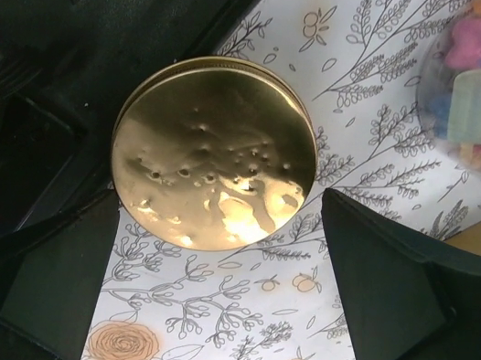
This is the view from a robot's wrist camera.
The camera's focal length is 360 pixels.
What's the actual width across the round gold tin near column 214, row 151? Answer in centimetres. 7.3
